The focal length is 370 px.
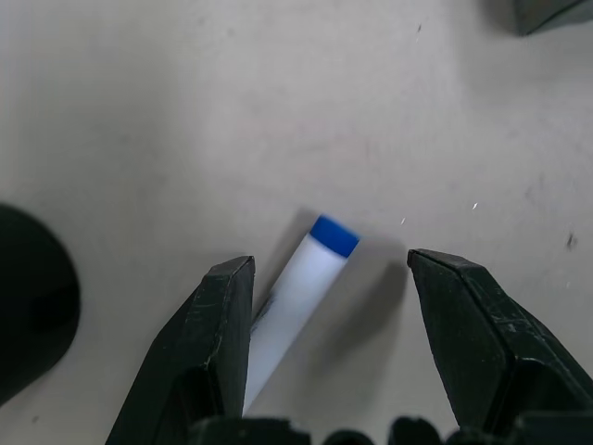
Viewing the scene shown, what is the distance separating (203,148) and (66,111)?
0.043 m

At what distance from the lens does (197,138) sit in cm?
10.9

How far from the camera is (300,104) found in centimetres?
10.8

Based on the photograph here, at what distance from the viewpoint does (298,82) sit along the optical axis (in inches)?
4.22

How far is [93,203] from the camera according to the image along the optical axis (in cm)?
11.1

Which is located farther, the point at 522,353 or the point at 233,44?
the point at 233,44

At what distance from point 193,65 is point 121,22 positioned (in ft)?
0.080

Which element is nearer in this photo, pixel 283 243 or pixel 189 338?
pixel 189 338

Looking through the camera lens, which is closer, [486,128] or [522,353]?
[522,353]

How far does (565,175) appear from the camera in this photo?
0.109 meters

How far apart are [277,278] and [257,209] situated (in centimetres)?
2.2

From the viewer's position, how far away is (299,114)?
108 mm

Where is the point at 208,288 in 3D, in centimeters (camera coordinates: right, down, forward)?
(-1.9, 1.4, 7.7)

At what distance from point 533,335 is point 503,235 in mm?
53

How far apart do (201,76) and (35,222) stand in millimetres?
68

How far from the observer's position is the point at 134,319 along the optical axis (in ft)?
0.373

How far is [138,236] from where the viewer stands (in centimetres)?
11.2

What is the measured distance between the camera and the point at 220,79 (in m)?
0.108

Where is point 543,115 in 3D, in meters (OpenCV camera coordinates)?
(0.073, -0.032, 0.108)

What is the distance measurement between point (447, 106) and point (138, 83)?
0.302ft

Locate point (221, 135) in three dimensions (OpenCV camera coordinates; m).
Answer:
(-0.022, -0.026, 0.108)
